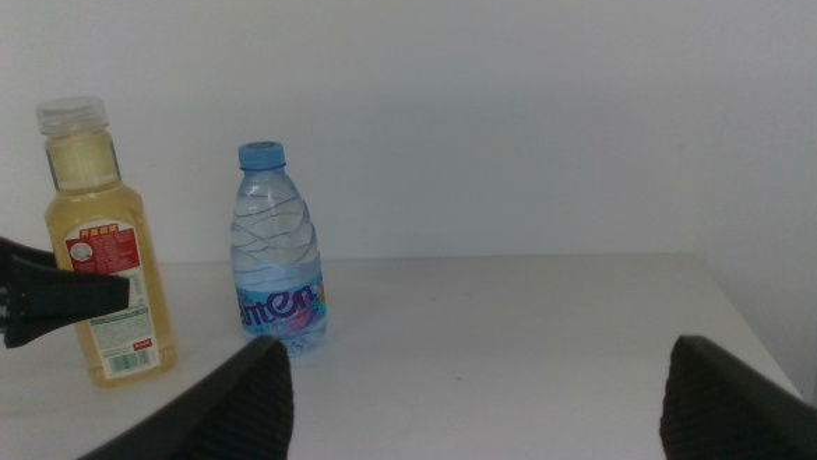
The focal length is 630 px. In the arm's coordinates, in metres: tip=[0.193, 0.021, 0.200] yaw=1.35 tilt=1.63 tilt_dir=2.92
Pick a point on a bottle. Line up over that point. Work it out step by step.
Bottle: pixel (98, 227)
Spot straight below the gripper: below the image
Gap right in the image: about -0.235 m
Gap up in the image: about 0.283 m
Image right, in the arm's axes = (cos(yaw), sin(yaw)) = (cos(1.35), sin(1.35)) = (0.219, 0.976)
Image up, in the arm's axes = (-sin(yaw), cos(yaw)) = (-0.976, 0.219)
Move = gap right * image right + gap up * image up = -0.235 * (0.219, 0.976) + 0.283 * (-0.976, 0.219) = (-0.328, -0.167) m
New position = tip + move = (0.193, 0.021) + (-0.328, -0.167) = (-0.135, -0.146) m
Distance to move = sqrt((-0.328)^2 + (-0.167)^2) = 0.368 m
Lined up to begin with (within 0.02 m)? 0.368 >= 0.02, so no
